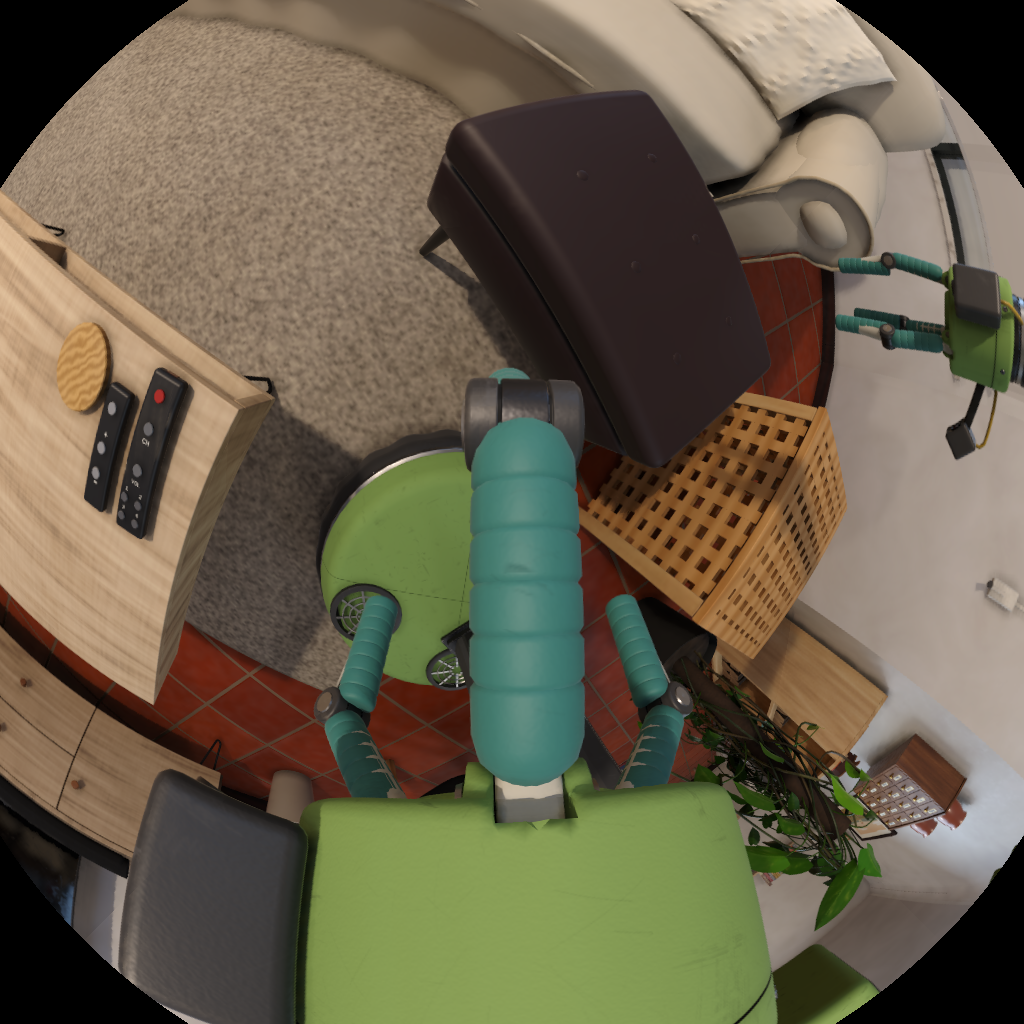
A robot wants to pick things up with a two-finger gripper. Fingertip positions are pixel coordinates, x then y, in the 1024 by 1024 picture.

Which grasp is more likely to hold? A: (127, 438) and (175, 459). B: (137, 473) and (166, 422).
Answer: A

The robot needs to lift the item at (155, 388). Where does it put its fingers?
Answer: [[127, 437], [175, 462]]

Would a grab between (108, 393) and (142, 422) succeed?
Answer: No

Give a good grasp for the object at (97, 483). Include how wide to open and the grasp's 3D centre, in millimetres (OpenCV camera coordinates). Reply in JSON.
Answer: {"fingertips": [[92, 436], [124, 468]], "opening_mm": 65, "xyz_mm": [-445, -66, 218]}

